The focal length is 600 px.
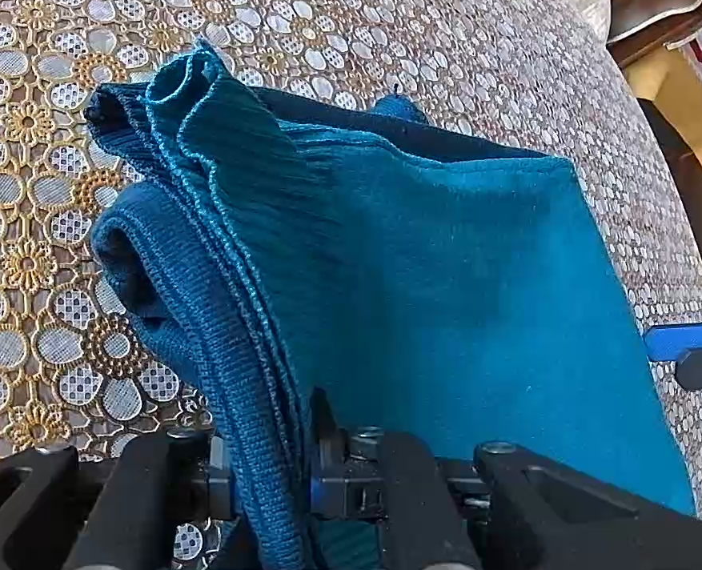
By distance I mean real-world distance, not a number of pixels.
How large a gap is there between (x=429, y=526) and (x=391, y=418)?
0.089 meters

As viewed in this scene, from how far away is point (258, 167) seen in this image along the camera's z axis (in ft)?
0.388

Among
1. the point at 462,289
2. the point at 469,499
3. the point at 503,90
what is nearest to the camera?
the point at 469,499

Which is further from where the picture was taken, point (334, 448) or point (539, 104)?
point (539, 104)

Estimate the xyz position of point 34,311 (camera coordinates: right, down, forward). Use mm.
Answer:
(-83, 8, 142)

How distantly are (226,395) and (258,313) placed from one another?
0.016m

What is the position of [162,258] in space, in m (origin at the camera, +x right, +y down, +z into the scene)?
(-0.033, -0.004, 0.101)

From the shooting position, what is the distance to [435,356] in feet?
0.583

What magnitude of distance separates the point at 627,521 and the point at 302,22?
237mm

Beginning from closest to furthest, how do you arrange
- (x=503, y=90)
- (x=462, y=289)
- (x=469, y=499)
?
1. (x=469, y=499)
2. (x=462, y=289)
3. (x=503, y=90)

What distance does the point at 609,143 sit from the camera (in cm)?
45.3

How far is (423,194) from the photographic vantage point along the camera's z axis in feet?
0.614

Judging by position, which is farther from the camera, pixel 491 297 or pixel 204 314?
pixel 491 297

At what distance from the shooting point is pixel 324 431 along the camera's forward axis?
0.349 feet

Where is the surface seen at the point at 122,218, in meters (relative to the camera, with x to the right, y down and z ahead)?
(-0.042, -0.012, 0.103)

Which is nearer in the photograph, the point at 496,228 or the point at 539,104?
the point at 496,228

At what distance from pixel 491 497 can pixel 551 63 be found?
1.380 feet

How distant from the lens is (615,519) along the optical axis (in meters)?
0.074

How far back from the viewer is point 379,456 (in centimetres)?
9.6

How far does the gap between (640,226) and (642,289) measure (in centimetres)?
6.5

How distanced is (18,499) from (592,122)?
1.553 ft

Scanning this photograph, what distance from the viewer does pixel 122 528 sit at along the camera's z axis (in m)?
0.066

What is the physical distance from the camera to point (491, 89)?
34.1 centimetres
